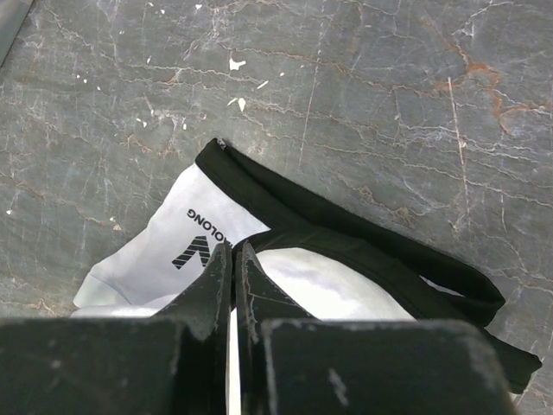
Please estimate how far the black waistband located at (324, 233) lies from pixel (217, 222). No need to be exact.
~3 inches
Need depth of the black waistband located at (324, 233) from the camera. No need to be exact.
~9 inches
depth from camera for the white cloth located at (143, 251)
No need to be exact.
~10 inches
